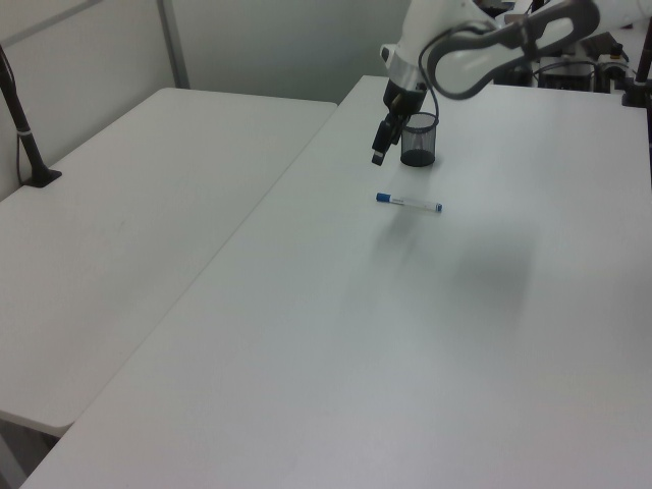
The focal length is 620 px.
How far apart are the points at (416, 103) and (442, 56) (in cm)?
17.8
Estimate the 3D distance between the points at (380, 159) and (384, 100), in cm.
11.5
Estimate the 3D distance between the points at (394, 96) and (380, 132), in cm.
7.1
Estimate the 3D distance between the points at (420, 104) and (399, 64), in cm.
9.2
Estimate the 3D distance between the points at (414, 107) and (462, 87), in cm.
18.1
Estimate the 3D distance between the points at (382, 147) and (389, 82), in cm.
12.0
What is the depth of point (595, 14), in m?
0.874
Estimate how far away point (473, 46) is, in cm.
94.2
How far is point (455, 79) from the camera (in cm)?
96.5
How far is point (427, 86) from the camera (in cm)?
110.9
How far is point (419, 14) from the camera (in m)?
1.024
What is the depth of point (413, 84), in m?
1.099
